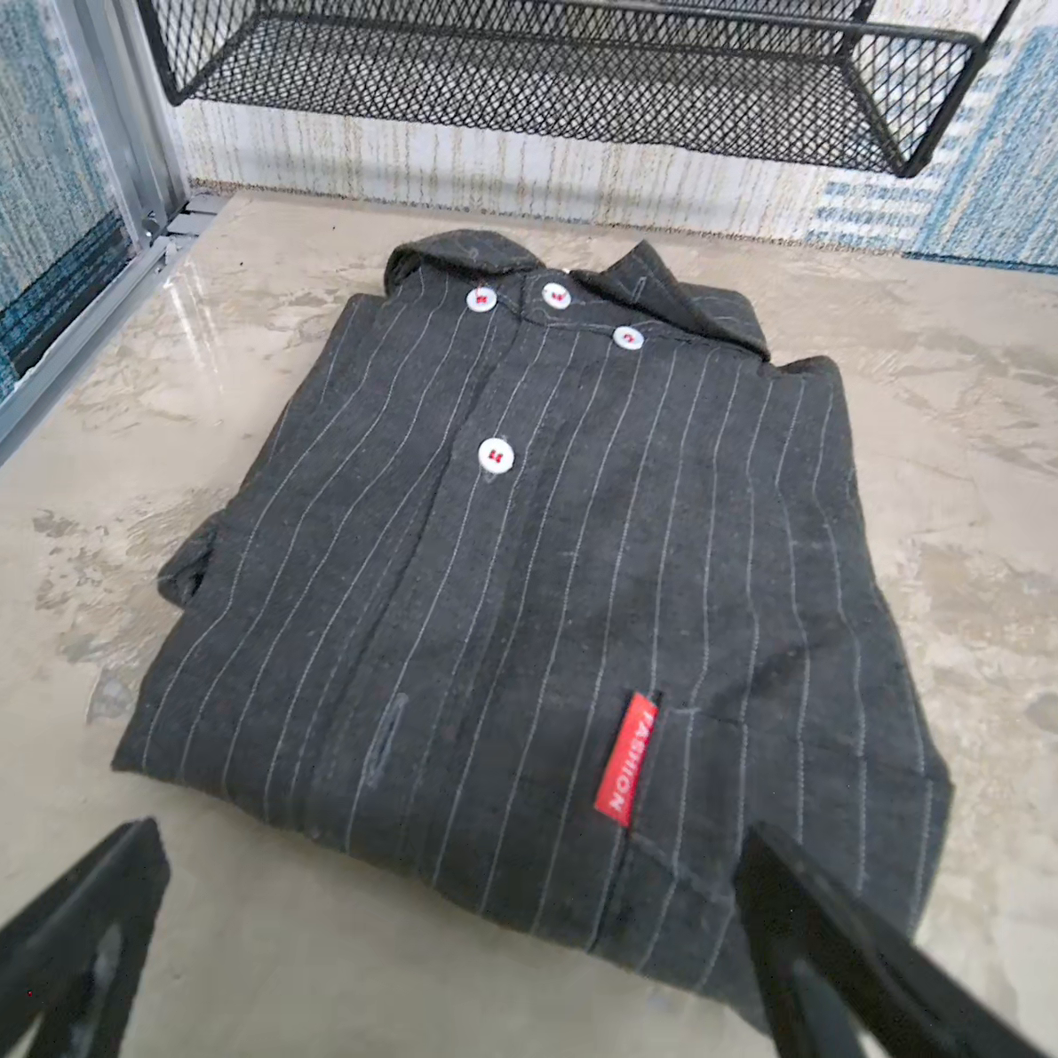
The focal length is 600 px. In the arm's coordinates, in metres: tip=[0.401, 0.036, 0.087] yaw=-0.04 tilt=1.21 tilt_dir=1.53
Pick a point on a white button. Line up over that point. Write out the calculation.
White button: at (494, 453)
Going straight down, the gripper lands at: (432, 949)
Error right in the image ~ 0.019 m
Error up in the image ~ 0.121 m
Image right, in the arm's axes = (cos(yaw), sin(yaw)) = (cos(-0.04), sin(-0.04)) = (0.999, -0.040)
Image up, in the arm's axes = (-sin(yaw), cos(yaw)) = (0.040, 0.999)
Move = error right * image right + error up * image up = 0.019 * (0.999, -0.040) + 0.121 * (0.040, 0.999) = (0.024, 0.120) m
New position = tip + move = (0.401, 0.036) + (0.024, 0.120) = (0.425, 0.156) m
Length of the move = sqrt(0.024**2 + 0.120**2) = 0.122 m
Lined up already (within 0.02 m)? 0.122 >= 0.02, so no
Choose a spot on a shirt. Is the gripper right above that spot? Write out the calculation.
Shirt: at (542, 516)
Going straight down, the gripper lands at: (432, 949)
Error right in the image ~ 0.032 m
Error up in the image ~ 0.097 m
Image right, in the arm's axes = (cos(yaw), sin(yaw)) = (cos(-0.04), sin(-0.04)) = (0.999, -0.040)
Image up, in the arm's axes = (-sin(yaw), cos(yaw)) = (0.040, 0.999)
Move = error right * image right + error up * image up = 0.032 * (0.999, -0.040) + 0.097 * (0.040, 0.999) = (0.036, 0.096) m
New position = tip + move = (0.401, 0.036) + (0.036, 0.096) = (0.437, 0.132) m
Length of the move = sqrt(0.036**2 + 0.096**2) = 0.103 m
Lined up (within 0.02 m)? 0.103 >= 0.02, so no
